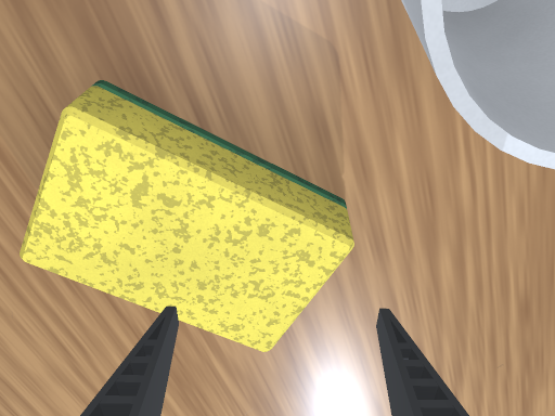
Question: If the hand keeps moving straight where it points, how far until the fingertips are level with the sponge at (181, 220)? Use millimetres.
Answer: 34

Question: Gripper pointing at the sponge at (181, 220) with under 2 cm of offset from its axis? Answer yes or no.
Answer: no

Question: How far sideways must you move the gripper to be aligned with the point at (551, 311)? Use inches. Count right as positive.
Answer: +5.4

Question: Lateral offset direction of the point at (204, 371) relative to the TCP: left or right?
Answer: left

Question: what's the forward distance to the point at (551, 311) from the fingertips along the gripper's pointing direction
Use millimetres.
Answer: 63

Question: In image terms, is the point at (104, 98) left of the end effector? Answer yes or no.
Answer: yes

